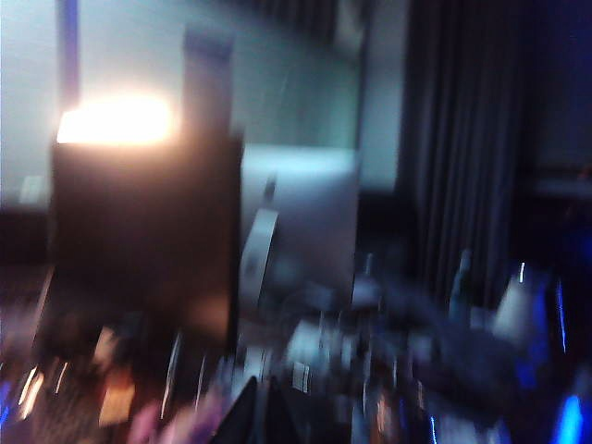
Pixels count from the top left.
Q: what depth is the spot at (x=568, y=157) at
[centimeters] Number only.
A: 237.1
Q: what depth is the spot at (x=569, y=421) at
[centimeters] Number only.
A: 64.8
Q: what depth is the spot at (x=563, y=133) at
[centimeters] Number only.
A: 238.1
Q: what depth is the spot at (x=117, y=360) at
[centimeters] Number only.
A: 95.6
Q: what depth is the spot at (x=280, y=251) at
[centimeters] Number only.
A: 141.6
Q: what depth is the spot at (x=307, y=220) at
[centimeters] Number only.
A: 135.0
